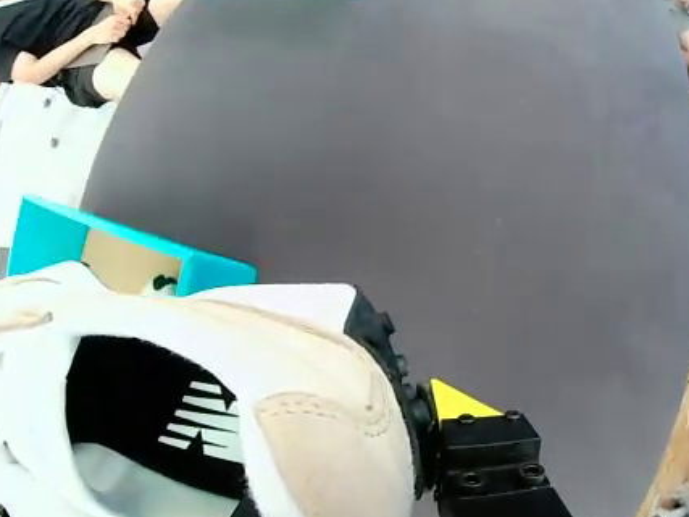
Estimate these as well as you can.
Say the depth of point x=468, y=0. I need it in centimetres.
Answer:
38.6 cm
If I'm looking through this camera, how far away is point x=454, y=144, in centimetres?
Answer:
36.5 cm
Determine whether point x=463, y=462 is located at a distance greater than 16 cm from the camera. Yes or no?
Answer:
No
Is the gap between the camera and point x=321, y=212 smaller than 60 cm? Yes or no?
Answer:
Yes
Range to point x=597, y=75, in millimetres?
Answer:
356 mm
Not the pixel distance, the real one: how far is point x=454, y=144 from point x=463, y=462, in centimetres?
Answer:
36.1 cm
